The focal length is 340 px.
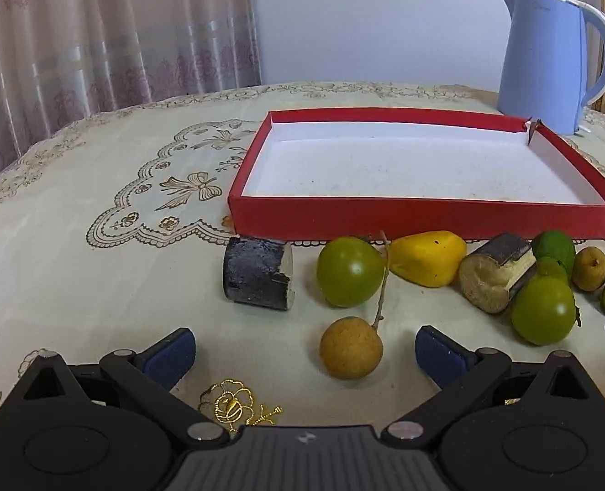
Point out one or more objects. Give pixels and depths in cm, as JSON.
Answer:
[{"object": "pale blue kettle", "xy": [547, 59], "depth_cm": 36.0}, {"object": "small brown round fruit", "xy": [350, 347], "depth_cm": 13.2}, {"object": "green round fruit", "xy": [349, 271], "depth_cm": 16.3}, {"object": "desk", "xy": [81, 255], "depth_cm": 22.7}, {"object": "dark grey cut chunk", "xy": [258, 273], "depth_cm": 16.2}, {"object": "red tray", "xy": [423, 219], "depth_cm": 20.1}]

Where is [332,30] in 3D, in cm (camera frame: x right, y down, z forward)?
(11.0, -80.3, 109.1)

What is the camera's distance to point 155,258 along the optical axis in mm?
217

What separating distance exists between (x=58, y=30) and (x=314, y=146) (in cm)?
83.4

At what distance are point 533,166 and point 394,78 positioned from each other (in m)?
0.99

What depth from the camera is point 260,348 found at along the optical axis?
15.7cm

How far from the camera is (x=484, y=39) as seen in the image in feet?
3.03

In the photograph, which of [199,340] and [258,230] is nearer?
[199,340]

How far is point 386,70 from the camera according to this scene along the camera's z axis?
1.12 meters

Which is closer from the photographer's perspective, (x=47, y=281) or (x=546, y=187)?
(x=47, y=281)

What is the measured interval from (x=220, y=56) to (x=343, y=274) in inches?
49.90

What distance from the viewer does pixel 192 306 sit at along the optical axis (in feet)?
0.59

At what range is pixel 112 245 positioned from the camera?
0.770ft

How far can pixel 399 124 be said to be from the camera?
0.35 metres

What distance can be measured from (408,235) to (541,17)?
458 millimetres

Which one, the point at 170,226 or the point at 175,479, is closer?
the point at 175,479

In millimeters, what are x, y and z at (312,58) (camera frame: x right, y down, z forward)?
(37, -723, 1184)

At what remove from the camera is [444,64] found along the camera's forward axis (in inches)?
40.74
